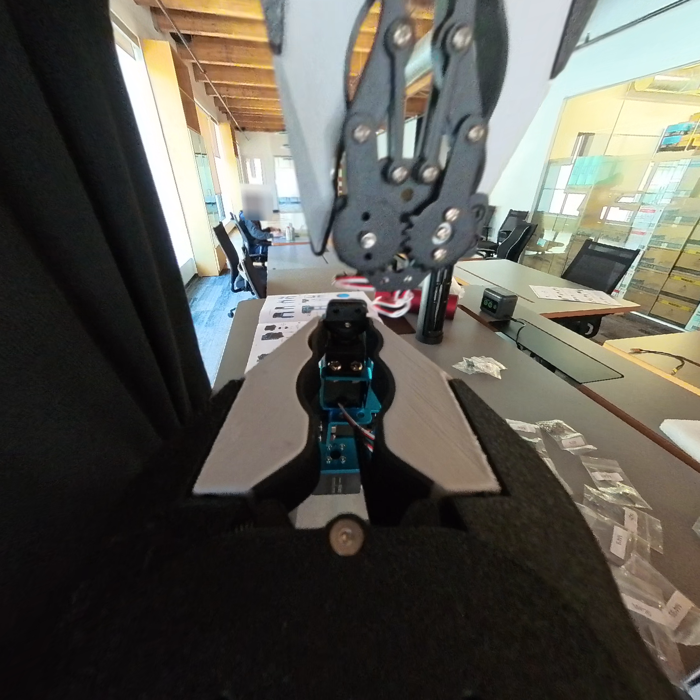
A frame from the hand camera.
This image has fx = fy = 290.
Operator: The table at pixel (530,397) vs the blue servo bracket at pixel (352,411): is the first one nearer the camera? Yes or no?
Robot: no
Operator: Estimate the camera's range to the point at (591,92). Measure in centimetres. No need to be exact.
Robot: 377
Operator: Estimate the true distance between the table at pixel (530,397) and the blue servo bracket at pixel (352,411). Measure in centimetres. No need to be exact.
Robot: 41
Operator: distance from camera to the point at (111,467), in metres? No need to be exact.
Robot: 0.20
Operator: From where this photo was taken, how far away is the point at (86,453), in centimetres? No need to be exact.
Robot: 19
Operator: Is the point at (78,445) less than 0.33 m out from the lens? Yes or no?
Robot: yes
